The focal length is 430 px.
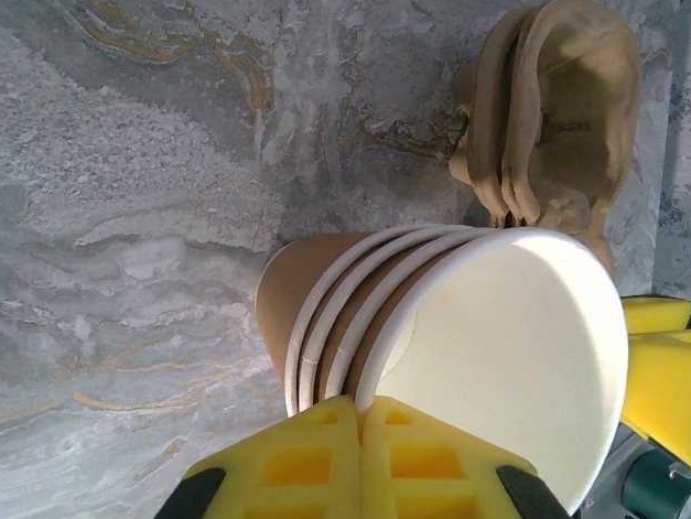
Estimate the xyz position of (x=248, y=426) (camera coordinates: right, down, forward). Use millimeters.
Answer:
(-49, 84, 216)

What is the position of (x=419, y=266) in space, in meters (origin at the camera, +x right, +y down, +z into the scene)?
(0.017, 0.001, 0.098)

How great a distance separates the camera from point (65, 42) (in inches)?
5.84

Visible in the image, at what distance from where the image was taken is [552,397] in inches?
5.36

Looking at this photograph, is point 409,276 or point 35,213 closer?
point 409,276

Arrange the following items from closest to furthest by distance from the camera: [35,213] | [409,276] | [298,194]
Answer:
1. [409,276]
2. [35,213]
3. [298,194]

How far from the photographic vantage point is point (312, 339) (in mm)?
108

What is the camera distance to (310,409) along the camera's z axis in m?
0.083

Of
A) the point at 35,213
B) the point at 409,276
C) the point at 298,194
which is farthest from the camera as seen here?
the point at 298,194

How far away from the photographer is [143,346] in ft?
0.596

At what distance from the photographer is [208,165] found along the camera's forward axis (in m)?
0.182

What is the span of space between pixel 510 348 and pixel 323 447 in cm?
9.9

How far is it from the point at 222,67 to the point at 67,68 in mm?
55

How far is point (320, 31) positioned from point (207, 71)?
0.056 metres

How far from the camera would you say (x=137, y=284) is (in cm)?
17.6

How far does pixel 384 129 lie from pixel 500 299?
0.389 feet

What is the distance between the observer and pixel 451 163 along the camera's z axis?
249 millimetres

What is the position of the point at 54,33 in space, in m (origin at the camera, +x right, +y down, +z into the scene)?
(-0.099, -0.077, 0.146)

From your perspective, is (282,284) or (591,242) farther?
(591,242)

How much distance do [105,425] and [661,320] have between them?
230 mm

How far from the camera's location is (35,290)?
15.8 centimetres

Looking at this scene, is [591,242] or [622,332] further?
[591,242]

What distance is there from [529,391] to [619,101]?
0.180m
